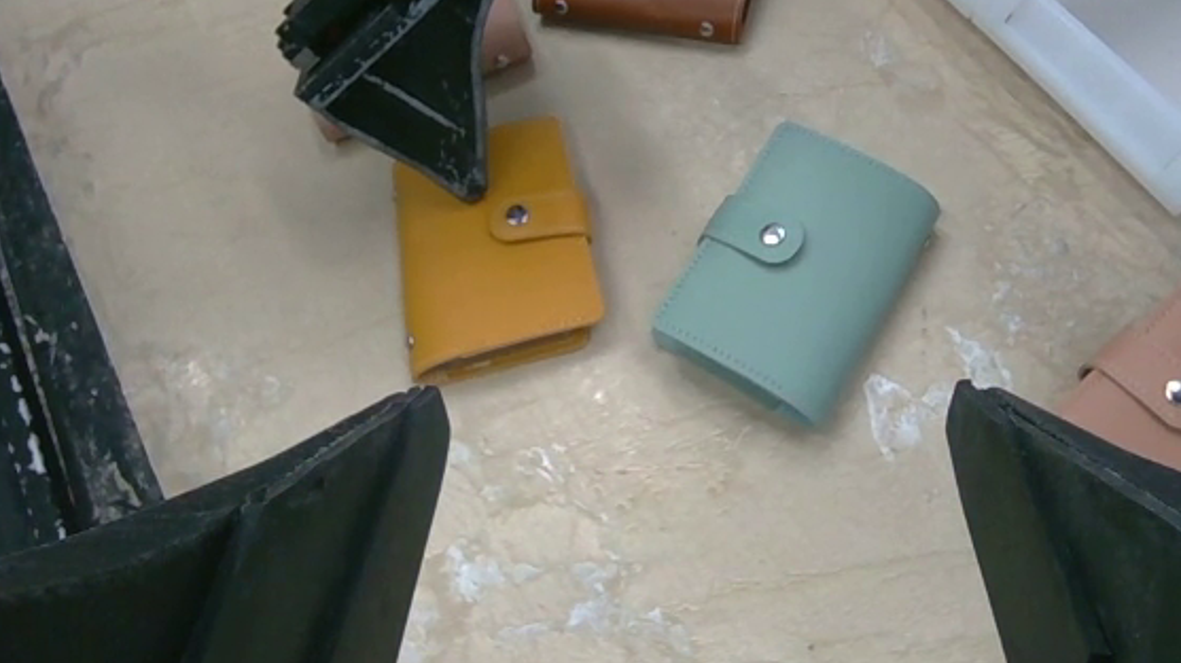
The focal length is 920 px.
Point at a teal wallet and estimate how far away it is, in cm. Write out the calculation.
Pixel: (783, 297)
Edge pixels: (711, 221), (885, 318)
Size in the image = sqrt((885 - 711)^2 + (318 - 221)^2) = 199 px
Physical size: about 7.7 cm
Distance = focal length * physical size / size in the image = 920 * 7.7 / 199 = 35.6 cm
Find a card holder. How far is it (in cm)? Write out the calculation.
Pixel: (497, 255)
Edge pixels: (401, 264), (590, 235)
Size in the image = sqrt((590 - 401)^2 + (264 - 235)^2) = 191 px
Physical size: about 7.9 cm
Distance = focal length * physical size / size in the image = 920 * 7.9 / 191 = 38.1 cm
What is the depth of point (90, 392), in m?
0.39
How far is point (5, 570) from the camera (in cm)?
7.2
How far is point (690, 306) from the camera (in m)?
0.35
